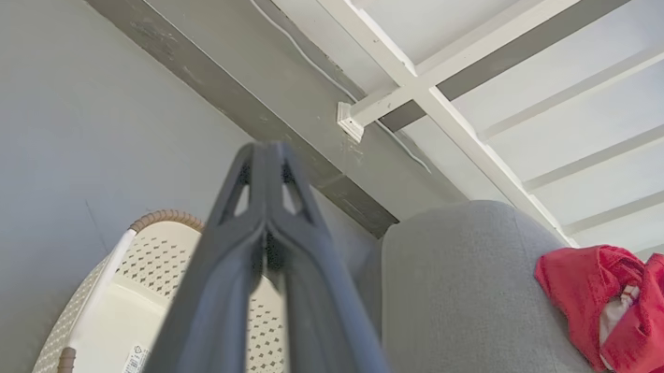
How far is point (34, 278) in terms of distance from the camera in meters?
0.45

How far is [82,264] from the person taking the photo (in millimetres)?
502

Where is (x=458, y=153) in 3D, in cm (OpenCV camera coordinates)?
(33.9, -9.4, 130.8)

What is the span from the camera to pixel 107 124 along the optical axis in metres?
0.60

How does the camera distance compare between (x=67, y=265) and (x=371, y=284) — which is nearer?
(x=67, y=265)

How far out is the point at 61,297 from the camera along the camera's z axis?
0.47 metres

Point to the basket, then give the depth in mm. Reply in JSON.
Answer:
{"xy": [100, 361], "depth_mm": 478}

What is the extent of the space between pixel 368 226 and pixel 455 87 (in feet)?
1.37

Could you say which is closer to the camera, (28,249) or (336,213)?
(28,249)

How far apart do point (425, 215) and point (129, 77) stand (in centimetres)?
54.1

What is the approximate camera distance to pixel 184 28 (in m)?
0.70

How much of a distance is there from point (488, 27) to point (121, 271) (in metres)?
0.73

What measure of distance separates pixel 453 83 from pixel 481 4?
19.0cm

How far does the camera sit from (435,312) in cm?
68.2

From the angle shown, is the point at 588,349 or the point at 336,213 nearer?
the point at 588,349

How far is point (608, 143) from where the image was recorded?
1146mm

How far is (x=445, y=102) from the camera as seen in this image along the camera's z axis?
0.96 m

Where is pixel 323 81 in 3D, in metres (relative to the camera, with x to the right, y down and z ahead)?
(-0.018, -0.234, 1.007)
